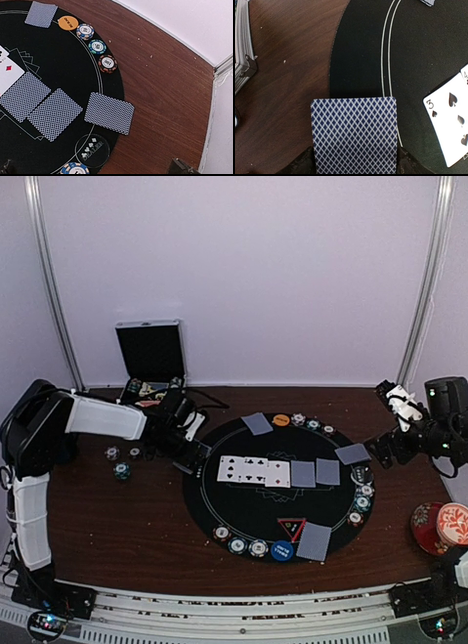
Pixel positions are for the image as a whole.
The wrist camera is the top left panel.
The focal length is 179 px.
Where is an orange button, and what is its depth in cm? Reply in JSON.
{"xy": [67, 22], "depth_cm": 41.4}
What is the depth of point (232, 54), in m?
0.440
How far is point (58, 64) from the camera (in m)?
0.359
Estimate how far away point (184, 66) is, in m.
0.449
